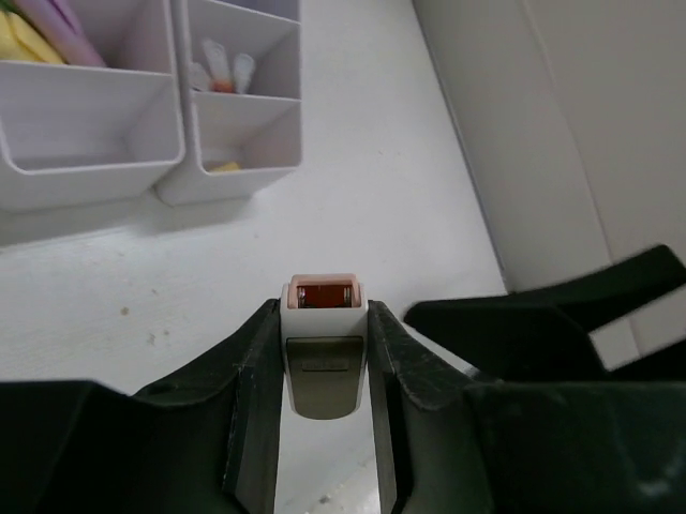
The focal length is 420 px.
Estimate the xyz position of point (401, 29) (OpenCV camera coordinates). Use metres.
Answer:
(0.086, -0.362, 0.644)

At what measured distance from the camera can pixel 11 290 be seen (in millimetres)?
248

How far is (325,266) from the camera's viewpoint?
42.8 centimetres

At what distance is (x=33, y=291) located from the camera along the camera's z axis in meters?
0.26

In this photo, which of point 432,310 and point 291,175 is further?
point 291,175

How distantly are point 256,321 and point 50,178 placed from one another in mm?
182

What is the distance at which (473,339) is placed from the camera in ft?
0.64

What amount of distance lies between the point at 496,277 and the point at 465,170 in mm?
184

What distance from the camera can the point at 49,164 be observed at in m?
0.28

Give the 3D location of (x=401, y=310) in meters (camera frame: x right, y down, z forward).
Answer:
(0.066, 0.055, 0.497)

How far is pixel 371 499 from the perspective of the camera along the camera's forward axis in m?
0.03

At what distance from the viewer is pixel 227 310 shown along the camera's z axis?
1.126 ft

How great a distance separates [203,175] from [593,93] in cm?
61.8

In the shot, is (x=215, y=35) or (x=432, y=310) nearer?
(x=432, y=310)

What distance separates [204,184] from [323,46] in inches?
11.78

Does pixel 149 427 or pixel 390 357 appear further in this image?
pixel 390 357

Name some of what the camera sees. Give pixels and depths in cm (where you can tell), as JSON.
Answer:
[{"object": "eraser", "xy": [225, 167]}, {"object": "white-pink stapler", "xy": [324, 353], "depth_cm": 11.1}]

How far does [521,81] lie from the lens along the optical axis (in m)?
0.69
